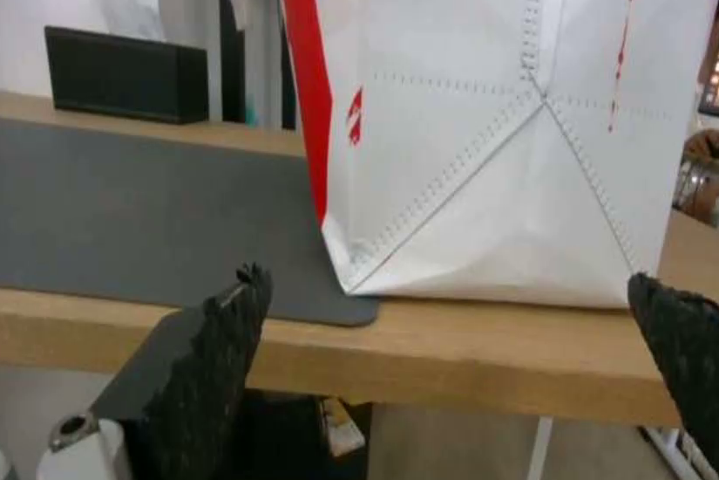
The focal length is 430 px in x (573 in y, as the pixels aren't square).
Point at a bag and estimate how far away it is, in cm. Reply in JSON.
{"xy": [495, 113], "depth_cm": 22.5}
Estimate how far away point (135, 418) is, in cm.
7.6
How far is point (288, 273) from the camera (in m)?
0.265
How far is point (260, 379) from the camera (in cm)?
20.9
